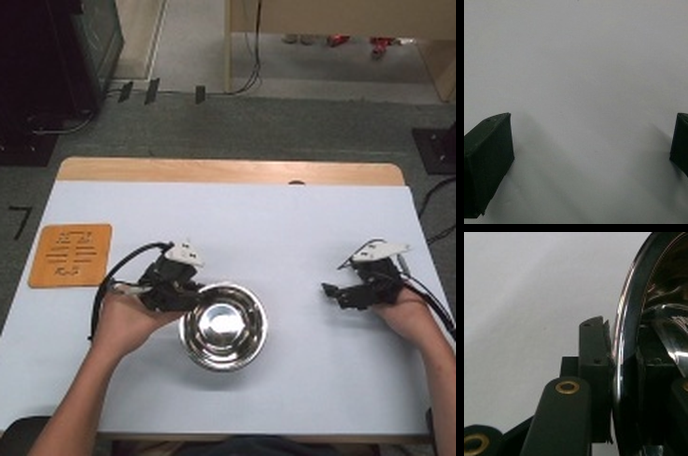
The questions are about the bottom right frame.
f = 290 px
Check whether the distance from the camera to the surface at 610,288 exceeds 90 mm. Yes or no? yes
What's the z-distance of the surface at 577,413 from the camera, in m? about 0.066 m
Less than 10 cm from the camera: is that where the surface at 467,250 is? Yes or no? no
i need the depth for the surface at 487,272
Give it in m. about 0.195 m
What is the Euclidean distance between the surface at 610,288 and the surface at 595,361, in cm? about 12.8 cm
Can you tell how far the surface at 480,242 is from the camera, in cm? about 20.2 cm
